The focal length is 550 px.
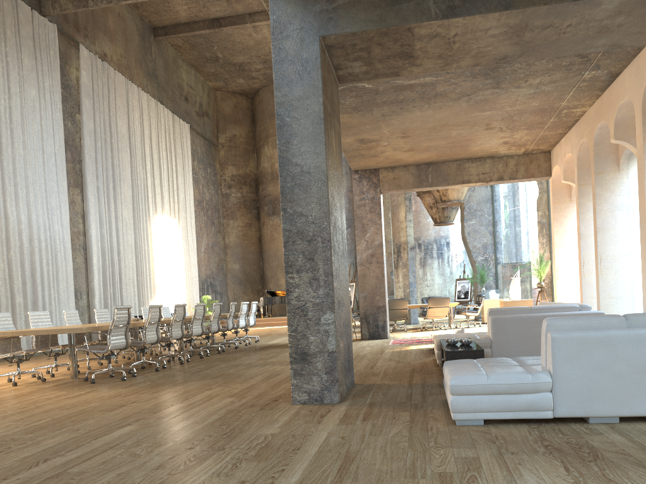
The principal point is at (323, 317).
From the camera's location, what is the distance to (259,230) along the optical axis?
93.9ft

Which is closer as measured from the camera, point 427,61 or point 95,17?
point 427,61

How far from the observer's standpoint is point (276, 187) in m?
26.8

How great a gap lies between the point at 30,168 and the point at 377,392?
1198 cm

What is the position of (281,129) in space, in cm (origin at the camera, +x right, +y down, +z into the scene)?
(-37, -168, 498)

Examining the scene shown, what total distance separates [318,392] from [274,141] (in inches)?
934

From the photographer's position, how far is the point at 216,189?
26562 millimetres

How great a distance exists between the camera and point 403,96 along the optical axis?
26.5 feet

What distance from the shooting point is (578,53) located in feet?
18.2

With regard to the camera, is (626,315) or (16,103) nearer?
(626,315)

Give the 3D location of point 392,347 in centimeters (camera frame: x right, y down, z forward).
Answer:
(130, 57, 1032)

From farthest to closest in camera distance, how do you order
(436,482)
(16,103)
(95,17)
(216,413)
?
(95,17) > (16,103) > (216,413) > (436,482)

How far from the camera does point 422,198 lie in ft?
70.0

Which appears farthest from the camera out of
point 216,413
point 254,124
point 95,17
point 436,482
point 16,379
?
point 254,124

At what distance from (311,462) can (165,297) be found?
59.5ft

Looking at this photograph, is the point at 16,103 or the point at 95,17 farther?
the point at 95,17

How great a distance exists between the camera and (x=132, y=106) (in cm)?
1855

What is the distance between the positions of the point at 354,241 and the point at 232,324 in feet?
52.7

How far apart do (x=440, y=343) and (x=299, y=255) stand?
255cm

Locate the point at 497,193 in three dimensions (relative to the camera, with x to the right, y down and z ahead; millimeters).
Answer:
(8175, -5775, 25983)

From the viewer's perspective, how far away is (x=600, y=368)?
3.69 metres

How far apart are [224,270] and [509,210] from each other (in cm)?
2709

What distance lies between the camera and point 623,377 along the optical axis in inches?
145
